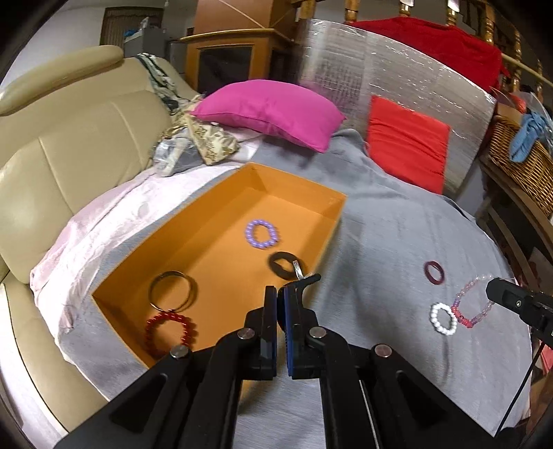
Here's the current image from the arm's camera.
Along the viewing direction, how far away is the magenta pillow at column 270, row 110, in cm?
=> 43.8 centimetres
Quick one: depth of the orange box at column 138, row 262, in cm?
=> 23.1 centimetres
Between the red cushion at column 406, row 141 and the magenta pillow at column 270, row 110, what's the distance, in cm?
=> 61.5 centimetres
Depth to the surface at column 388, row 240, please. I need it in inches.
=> 14.8 inches
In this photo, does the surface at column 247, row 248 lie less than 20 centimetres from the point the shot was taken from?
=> no
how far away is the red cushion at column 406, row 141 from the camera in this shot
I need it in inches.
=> 27.2 inches
